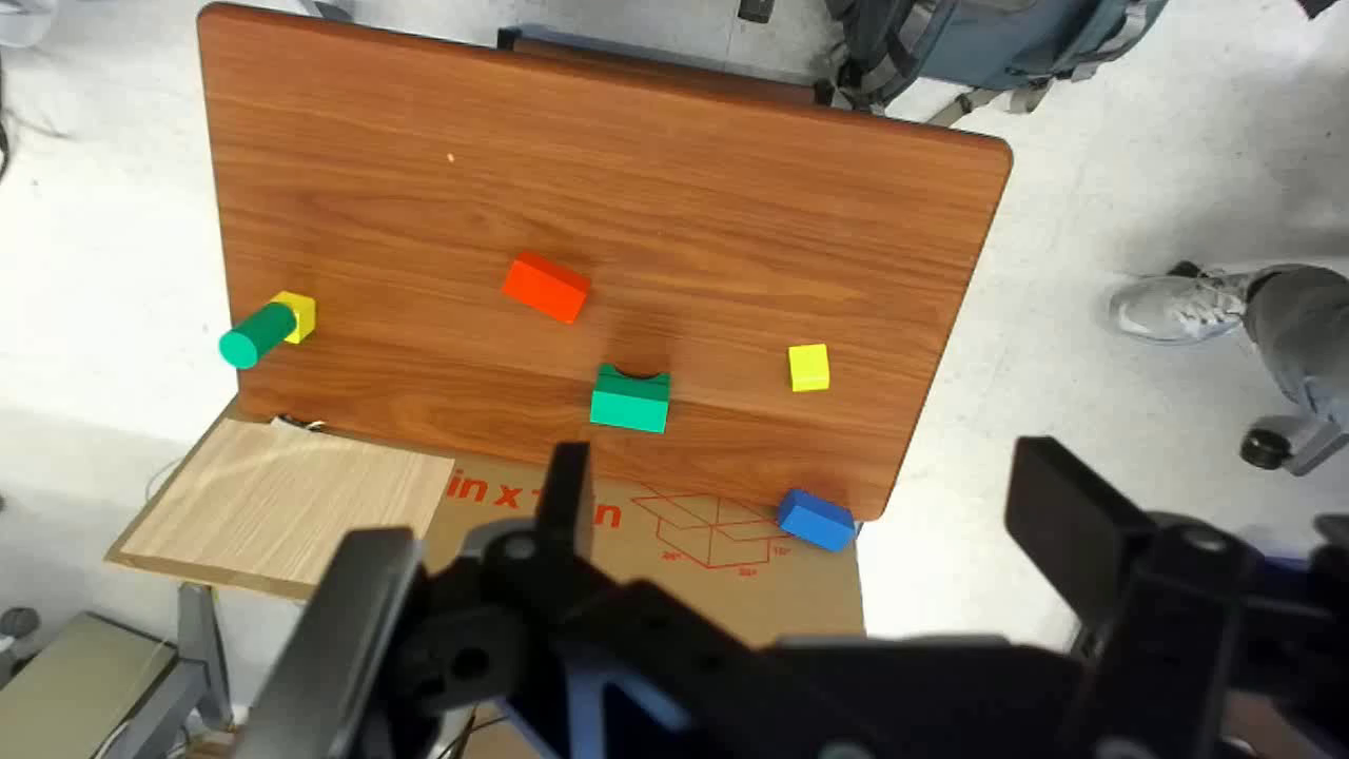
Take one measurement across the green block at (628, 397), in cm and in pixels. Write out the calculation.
True span ≈ 5.9 cm
Endpoints: (594, 392), (669, 404)
Span in the image = √((669 - 594)² + (404 - 392)²) = 76 px
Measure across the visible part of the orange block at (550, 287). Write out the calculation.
True span ≈ 6.2 cm
Endpoints: (510, 268), (582, 303)
Span in the image = √((582 - 510)² + (303 - 268)²) = 80 px
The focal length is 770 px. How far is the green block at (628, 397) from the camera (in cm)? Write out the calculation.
Depth = focal length × true span / span in the image = 770 × 5.9 / 76 = 59.8 cm
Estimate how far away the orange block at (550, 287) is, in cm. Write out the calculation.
Depth = focal length × true span / span in the image = 770 × 6.2 / 80 = 59.7 cm
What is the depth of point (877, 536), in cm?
158.5
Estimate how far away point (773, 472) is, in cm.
68.5
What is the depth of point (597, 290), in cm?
62.5
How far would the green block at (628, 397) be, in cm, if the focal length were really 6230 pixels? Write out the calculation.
Depth = focal length × true span / span in the image = 6230 × 5.9 / 76 = 483.6 cm
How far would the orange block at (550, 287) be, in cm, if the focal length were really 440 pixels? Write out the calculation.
Depth = focal length × true span / span in the image = 440 × 6.2 / 80 = 34.1 cm
